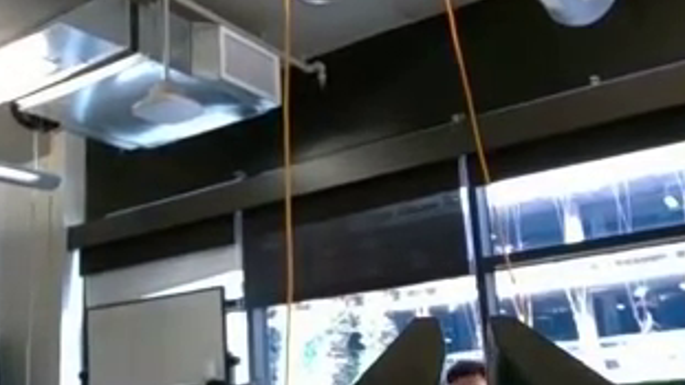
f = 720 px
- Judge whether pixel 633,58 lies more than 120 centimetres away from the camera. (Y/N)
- Y
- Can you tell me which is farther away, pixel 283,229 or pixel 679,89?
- pixel 283,229
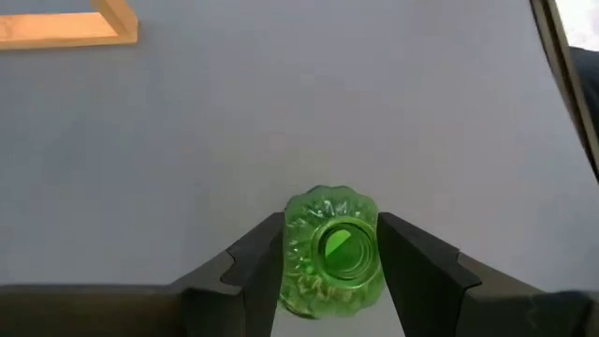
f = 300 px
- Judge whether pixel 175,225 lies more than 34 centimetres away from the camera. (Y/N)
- N
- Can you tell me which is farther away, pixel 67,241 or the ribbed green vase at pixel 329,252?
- pixel 67,241
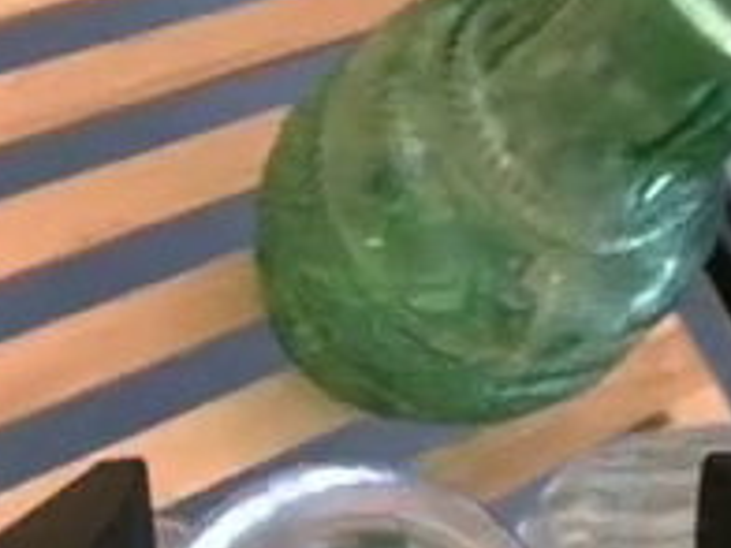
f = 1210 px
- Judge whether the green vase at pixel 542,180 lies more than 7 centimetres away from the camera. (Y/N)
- Y
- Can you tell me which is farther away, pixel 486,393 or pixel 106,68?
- pixel 106,68
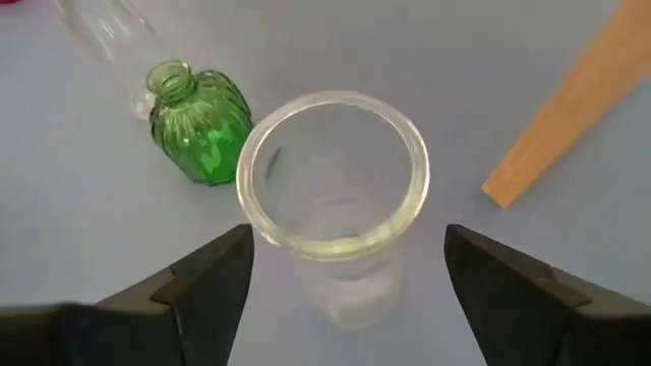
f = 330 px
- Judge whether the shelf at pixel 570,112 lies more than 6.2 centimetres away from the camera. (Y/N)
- Y
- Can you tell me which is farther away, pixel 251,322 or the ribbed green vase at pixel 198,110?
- the ribbed green vase at pixel 198,110
